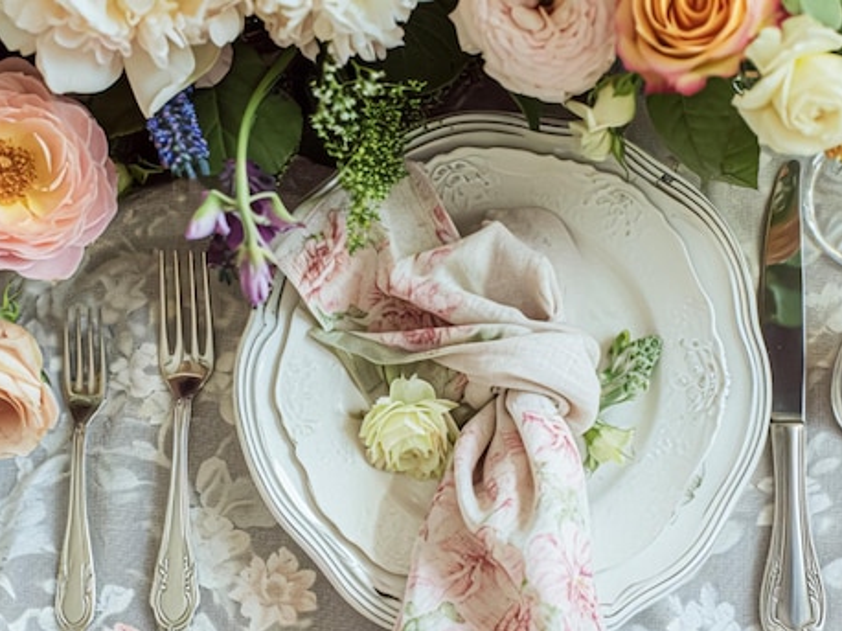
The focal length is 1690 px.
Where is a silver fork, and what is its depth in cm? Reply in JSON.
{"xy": [184, 389], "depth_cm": 84.8}
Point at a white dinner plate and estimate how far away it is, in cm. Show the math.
Position in the image: (603, 298)
Endpoints: (258, 482), (750, 295)
Span in the image = sqrt((750 - 258)**2 + (482 - 295)**2) = 526 px
Actual span ~ 25.9 cm
Depth = focal length * actual span / span in the image = 1690 * 25.9 / 526 = 83.2 cm
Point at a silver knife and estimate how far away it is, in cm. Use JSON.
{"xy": [789, 429], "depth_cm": 83.9}
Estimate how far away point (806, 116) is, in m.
0.705
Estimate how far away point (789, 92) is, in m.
0.702
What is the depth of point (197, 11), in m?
0.720
